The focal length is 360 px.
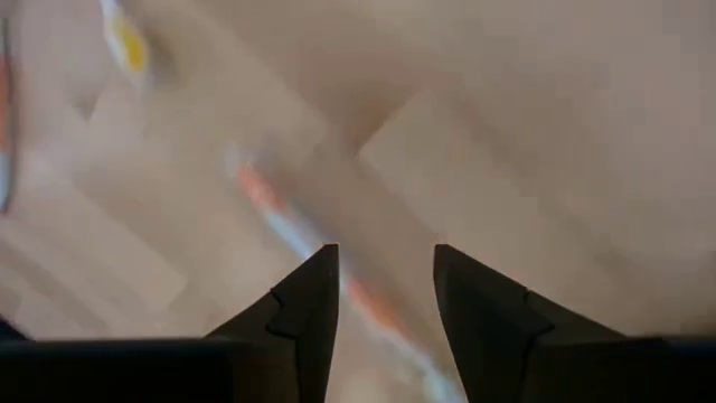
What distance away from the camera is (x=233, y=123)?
173 millimetres

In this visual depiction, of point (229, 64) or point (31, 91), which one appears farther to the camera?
point (31, 91)

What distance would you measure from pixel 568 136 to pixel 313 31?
10.9 centimetres

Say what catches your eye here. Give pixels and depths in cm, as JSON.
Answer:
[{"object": "wrapped toothbrush", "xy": [269, 196], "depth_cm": 18.5}]

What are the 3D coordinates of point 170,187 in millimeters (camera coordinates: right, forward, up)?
(-102, 198, 7)

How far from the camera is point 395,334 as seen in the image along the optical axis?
0.203 metres

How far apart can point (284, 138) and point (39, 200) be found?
18.1 centimetres

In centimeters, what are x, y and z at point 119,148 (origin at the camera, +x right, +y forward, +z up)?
(-12.9, 19.6, 2.8)

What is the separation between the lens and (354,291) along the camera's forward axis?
0.648 ft

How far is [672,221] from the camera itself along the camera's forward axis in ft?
0.470

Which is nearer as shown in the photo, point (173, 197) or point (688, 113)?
point (688, 113)

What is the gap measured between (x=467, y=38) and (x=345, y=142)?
0.211 feet

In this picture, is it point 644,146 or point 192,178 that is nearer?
point 644,146

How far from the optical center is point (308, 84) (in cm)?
15.6

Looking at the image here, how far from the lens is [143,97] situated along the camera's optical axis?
0.179 m

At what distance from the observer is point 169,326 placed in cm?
25.0

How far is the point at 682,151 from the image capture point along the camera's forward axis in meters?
0.133

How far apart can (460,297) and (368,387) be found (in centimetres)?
17.1
